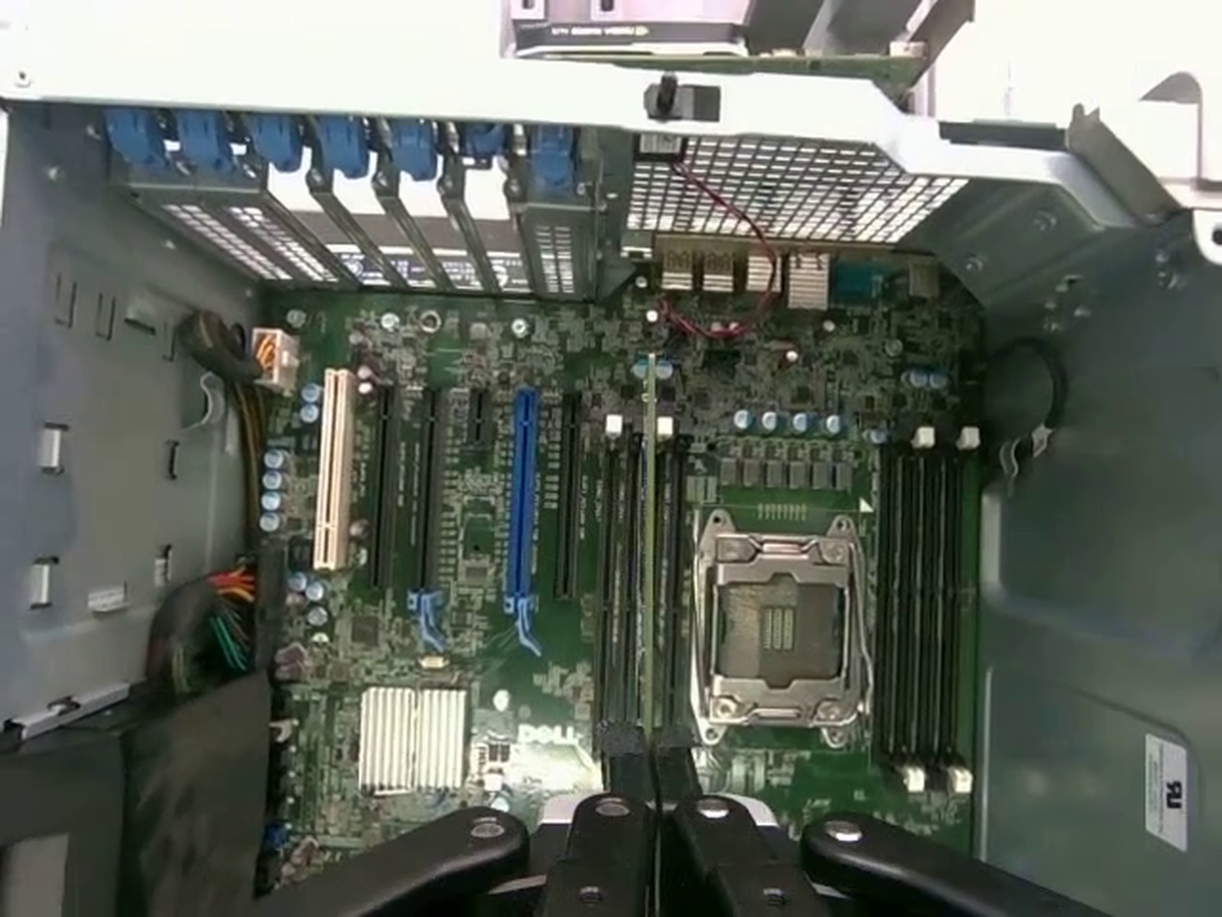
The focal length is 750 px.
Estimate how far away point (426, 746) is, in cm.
32.1
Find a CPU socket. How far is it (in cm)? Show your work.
Position in the image: (778, 621)
Edges: (779, 725), (785, 536)
Span in pixels = √((785 - 779)² + (725 - 536)²) = 189 px
Actual span ≈ 8.3 cm
Distance from the camera = focal length · actual span / span in pixels = 750 · 8.3 / 189 = 32.9 cm
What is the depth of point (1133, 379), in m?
0.245
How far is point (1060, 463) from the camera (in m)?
0.289
